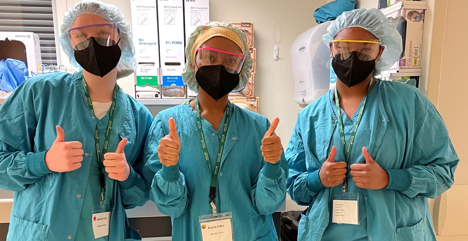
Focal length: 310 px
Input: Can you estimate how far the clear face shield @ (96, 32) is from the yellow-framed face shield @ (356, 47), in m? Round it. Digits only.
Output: 0.79
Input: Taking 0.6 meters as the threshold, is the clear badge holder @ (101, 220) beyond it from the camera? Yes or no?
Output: Yes
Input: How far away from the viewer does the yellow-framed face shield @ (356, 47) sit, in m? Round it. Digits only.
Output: 0.96
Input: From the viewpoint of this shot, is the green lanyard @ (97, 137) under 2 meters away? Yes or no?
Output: Yes
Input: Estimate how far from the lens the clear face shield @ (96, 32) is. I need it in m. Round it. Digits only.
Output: 0.91
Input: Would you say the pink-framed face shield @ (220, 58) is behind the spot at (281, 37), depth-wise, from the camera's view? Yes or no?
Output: No
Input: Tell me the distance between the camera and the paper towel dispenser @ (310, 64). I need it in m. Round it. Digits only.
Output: 1.70
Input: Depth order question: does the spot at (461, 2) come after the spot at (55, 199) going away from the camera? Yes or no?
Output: Yes
